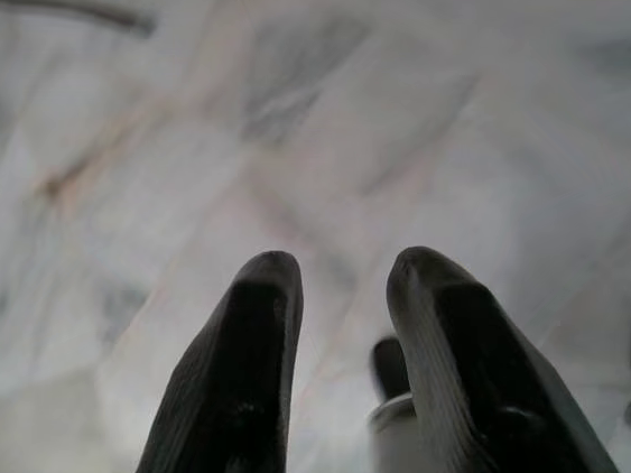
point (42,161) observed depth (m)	0.816
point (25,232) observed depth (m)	0.811
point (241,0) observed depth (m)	0.801
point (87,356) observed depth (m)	0.774
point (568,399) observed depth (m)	0.067
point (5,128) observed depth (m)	0.834
